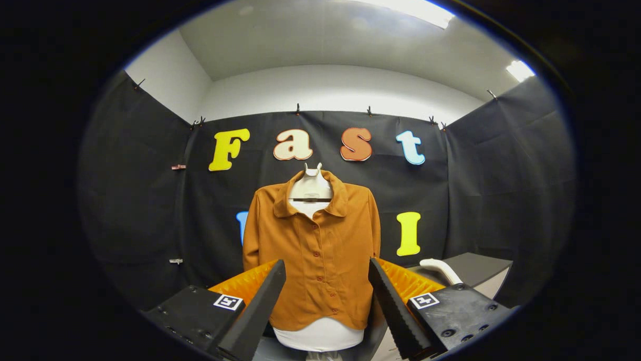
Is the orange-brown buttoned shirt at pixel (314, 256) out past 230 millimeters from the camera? yep
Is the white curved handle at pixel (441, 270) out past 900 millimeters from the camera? nope
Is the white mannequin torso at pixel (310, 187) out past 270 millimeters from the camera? yep
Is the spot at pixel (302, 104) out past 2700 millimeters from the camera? nope
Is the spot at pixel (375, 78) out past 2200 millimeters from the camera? nope
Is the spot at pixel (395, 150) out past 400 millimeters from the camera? yep
